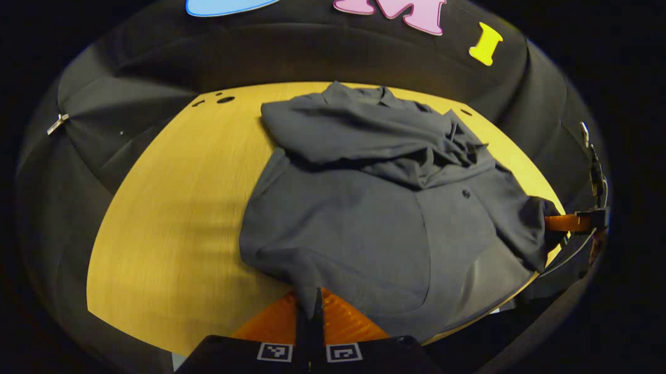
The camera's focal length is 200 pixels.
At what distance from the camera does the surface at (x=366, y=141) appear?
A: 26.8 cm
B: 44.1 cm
A

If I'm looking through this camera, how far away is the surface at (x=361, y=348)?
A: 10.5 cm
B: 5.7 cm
B

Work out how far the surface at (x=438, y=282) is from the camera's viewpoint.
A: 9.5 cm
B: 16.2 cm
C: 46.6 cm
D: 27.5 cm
B

